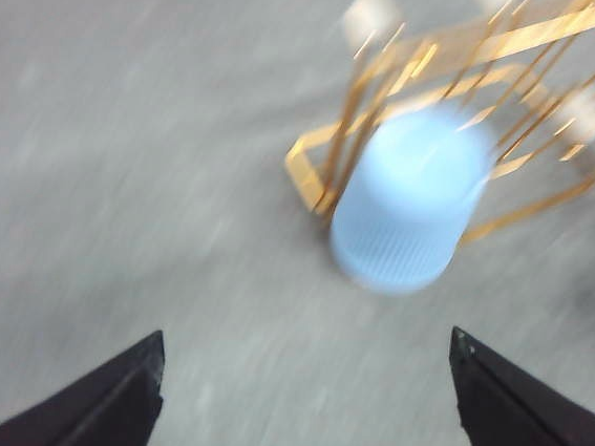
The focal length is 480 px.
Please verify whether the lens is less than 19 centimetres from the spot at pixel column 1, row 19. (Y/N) N
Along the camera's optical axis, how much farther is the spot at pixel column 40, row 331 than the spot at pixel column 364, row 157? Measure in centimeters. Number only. 9.0
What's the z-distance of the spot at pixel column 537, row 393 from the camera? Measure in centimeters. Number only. 9.2
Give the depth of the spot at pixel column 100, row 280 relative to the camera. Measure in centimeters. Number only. 34.3
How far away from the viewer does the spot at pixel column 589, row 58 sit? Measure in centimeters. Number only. 45.7
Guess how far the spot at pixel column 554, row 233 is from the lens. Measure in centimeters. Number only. 38.4
